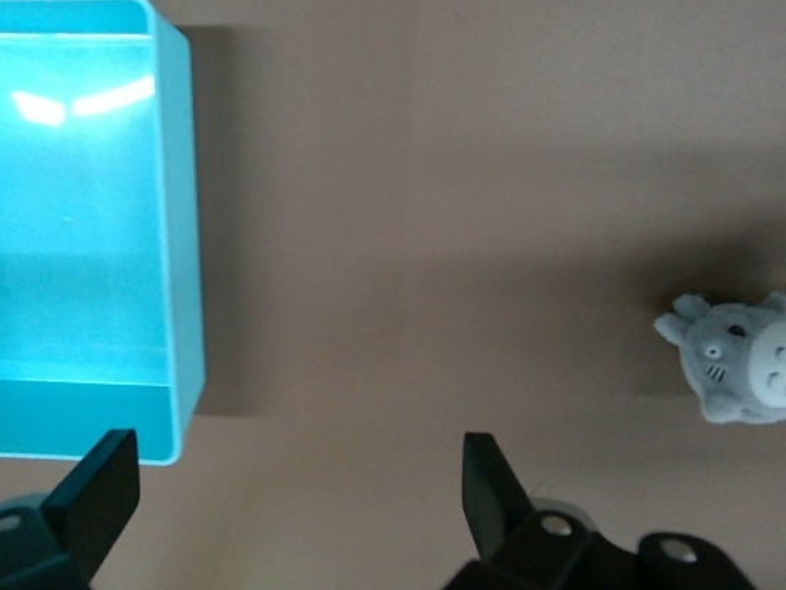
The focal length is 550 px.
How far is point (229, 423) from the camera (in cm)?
50.6
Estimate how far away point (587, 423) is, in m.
0.492
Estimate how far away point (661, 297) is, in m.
0.461
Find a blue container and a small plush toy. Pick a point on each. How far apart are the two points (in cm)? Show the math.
Blue container: pixel (37, 258), depth ≈ 47.4 cm
Small plush toy: pixel (731, 344), depth ≈ 41.2 cm
Difference across the image ≈ 55.9 cm
Depth difference = 47.4 - 41.2 = 6.2 cm
Distance = √(difference across the image² + depth difference²) = √(55.9² + 6.2²) = 56.2 cm
